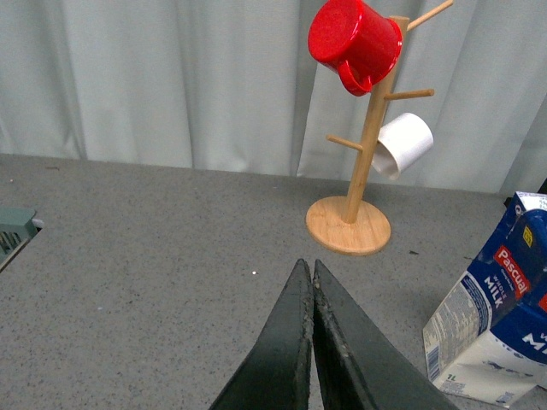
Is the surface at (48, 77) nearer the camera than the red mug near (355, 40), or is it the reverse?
The red mug near (355, 40)

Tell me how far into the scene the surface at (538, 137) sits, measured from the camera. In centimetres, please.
59.9 cm

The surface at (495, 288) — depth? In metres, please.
0.280 m

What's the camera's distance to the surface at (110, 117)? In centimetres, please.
59.3 cm

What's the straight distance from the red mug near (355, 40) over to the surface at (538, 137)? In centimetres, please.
49.2 cm

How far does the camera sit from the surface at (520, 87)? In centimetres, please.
52.7 cm

